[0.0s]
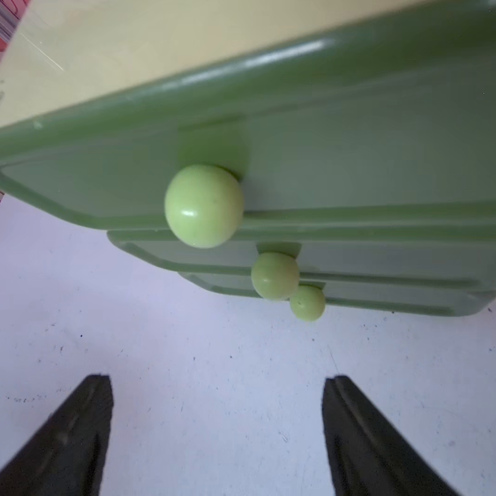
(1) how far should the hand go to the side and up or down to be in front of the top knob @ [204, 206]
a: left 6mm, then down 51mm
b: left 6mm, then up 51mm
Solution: b
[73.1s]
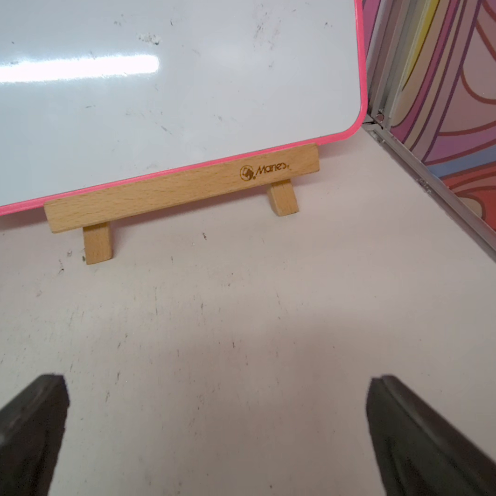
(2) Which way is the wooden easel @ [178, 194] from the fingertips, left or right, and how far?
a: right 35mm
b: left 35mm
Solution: b
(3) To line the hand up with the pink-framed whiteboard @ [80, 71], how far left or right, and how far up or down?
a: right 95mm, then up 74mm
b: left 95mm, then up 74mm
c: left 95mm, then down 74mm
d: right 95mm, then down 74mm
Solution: b
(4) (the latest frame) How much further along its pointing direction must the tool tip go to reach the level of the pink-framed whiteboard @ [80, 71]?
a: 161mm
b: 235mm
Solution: a
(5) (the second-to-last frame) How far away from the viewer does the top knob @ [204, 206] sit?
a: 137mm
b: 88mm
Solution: b
